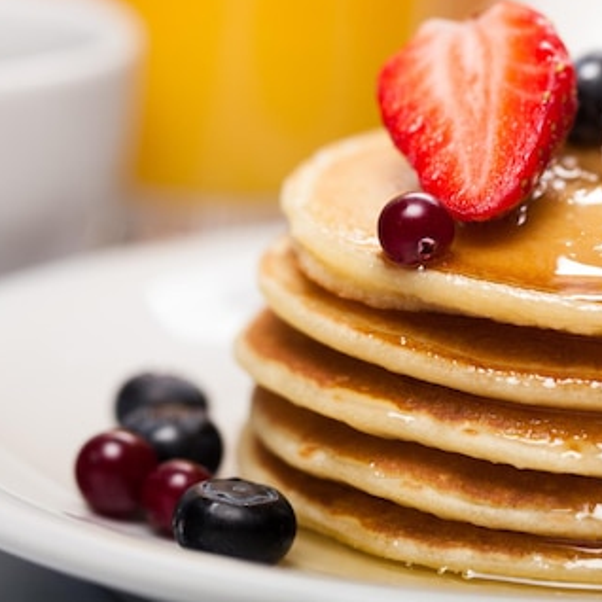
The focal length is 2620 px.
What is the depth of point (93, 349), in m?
0.373
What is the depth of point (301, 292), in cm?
31.5
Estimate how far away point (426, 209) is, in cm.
29.5
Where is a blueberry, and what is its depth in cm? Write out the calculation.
Pixel: (235, 519)
Opposite edges: (175, 510), (296, 529)
Size in pixels = sqrt((296 - 175)**2 + (529 - 510)**2) = 122 px
Real size ~ 1.4 cm
Depth = focal length * real size / size in pixels = 2620 * 1.4 / 122 = 30.1 cm
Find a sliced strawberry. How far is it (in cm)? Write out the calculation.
Pixel: (479, 106)
Opposite edges: (451, 212), (512, 2)
Size in pixels = sqrt((512 - 451)**2 + (212 - 2)**2) = 219 px
Real size ~ 2.6 cm
Depth = focal length * real size / size in pixels = 2620 * 2.6 / 219 = 31.1 cm
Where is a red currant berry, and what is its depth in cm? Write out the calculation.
Pixel: (114, 472)
Opposite edges: (105, 515), (122, 430)
Size in pixels = sqrt((122 - 105)**2 + (515 - 430)**2) = 87 px
Real size ~ 1.0 cm
Depth = focal length * real size / size in pixels = 2620 * 1.0 / 87 = 30.1 cm
